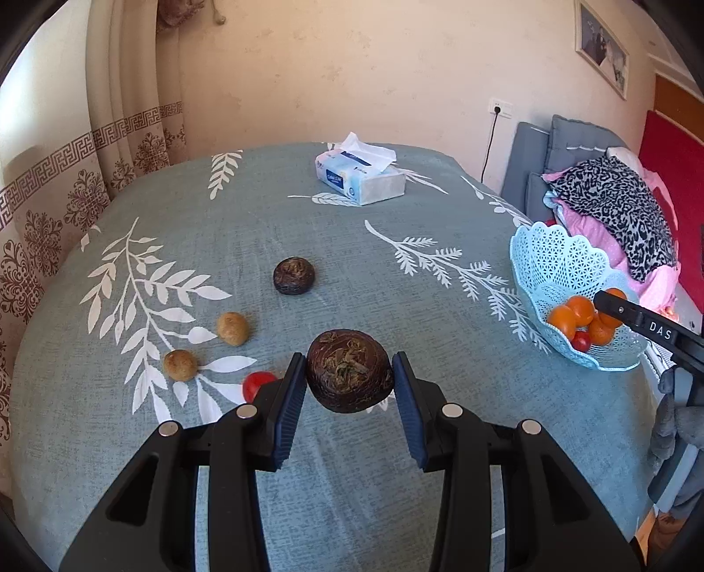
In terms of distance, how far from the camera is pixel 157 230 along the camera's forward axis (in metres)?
0.313

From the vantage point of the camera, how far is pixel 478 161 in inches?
50.08

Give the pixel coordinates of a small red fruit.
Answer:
(255, 383)

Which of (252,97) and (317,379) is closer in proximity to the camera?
(317,379)

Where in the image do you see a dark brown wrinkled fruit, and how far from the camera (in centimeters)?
[349,370], 10.6 centimeters

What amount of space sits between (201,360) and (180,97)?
3.552 feet

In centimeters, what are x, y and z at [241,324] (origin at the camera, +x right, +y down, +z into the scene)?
(-8.6, 2.7, 20.2)

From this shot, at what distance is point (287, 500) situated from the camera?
0.417 feet

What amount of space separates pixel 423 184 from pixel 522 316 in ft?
1.010

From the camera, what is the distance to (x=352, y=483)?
13.9cm

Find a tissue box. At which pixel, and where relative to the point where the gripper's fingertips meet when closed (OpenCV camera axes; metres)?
(361, 176), offset (0.017, -0.191, 0.220)

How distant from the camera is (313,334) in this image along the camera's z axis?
0.738 ft

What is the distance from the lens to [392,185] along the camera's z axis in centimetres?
38.5

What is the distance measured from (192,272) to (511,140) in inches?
67.05

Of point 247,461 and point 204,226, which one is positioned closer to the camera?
point 247,461

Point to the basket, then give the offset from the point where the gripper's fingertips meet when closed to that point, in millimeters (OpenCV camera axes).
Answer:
(555,264), offset (278, -70, 157)

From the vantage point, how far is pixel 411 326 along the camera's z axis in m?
0.235

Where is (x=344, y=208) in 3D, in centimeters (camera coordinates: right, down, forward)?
(-0.7, -11.5, 36.7)

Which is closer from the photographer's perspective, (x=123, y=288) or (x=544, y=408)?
(x=544, y=408)

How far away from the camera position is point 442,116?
1.062 meters

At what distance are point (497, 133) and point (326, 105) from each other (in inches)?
37.96
